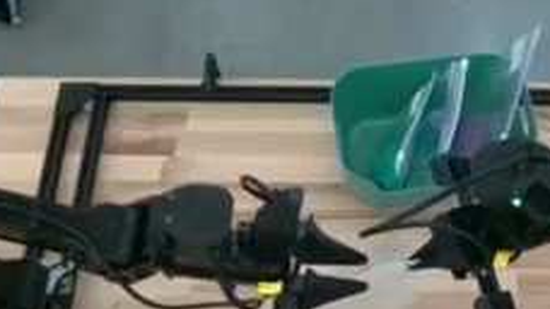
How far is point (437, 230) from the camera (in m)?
0.726
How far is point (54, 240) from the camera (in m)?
0.735
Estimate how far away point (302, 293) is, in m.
0.775
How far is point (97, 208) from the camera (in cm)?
76.4
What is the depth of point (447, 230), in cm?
71.5
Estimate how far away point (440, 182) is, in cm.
77.9
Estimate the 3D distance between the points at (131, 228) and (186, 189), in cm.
9.2
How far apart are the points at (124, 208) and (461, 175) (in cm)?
34.4
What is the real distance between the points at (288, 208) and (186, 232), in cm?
10.7
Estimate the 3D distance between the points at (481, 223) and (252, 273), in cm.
24.1
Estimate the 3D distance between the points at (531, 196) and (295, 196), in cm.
28.7
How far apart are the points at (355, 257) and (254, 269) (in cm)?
11.5
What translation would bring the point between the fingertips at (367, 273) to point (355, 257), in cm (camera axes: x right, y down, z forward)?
-1.3, -1.8, 0.4
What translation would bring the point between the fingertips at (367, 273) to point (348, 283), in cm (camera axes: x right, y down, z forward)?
-2.0, 0.8, -2.5
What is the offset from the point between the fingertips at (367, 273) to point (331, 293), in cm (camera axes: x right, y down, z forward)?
-3.8, 1.8, -2.5
